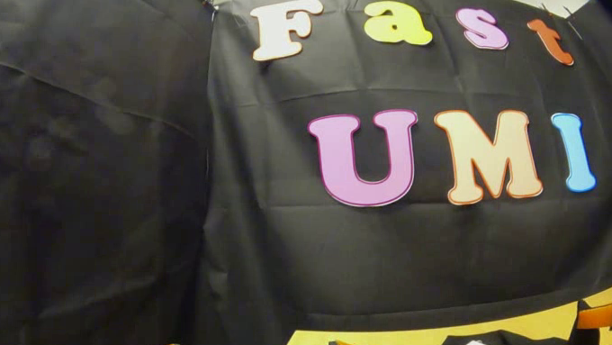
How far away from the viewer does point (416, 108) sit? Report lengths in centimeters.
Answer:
~79.2 cm
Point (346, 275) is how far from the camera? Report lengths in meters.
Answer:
~0.755 m
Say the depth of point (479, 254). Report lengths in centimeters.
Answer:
~68.0 cm
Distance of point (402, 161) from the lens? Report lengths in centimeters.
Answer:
~77.3 cm
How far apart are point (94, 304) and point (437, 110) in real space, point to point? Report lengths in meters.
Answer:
~0.967 m
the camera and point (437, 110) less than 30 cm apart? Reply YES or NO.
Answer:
NO
